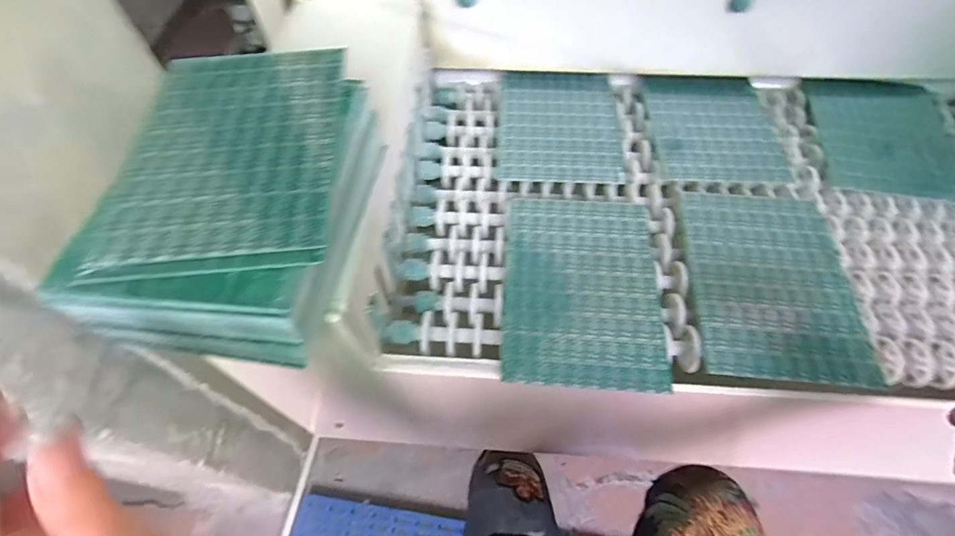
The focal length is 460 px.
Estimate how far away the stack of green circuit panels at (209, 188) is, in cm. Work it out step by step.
Edge pixels: (280, 52), (169, 348)
Actual size ≈ 23.0 cm
Size in the image = √((280 − 169)² + (348 − 52)²) = 316 px
Depth = focal length × actual size ÷ size in the image = 460 × 23.0 ÷ 316 = 33.5 cm
